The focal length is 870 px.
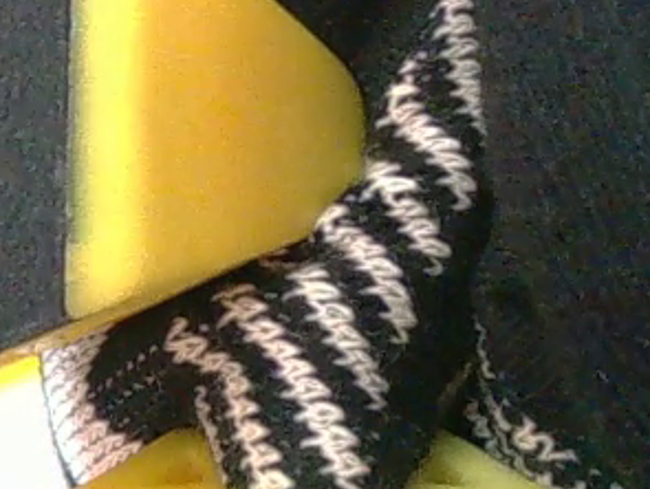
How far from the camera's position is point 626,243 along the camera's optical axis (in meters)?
0.068

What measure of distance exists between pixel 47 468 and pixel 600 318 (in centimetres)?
14.4

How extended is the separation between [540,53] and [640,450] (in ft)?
0.105

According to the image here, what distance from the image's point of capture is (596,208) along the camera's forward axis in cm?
6.8

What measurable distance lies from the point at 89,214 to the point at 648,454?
46mm

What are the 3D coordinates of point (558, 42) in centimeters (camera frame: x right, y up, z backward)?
(1.9, 1.6, -6.9)

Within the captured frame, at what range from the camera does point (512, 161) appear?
7.0 cm

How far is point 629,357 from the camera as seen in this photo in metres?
0.068

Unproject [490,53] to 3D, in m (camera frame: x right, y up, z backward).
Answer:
(0.014, 0.016, -0.072)

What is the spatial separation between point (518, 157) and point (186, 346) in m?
0.033

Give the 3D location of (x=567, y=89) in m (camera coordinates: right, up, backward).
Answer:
(0.019, 0.012, -0.068)

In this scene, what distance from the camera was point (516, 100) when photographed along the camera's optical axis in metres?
0.070

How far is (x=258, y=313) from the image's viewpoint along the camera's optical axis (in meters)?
0.076

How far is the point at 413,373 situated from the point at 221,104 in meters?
0.028

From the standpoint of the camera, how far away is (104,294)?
0.060m

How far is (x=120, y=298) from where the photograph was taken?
61 millimetres

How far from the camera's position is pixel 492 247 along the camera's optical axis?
0.257 feet

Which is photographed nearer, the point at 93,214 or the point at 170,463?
the point at 93,214

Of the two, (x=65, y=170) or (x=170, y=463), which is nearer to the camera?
(x=65, y=170)
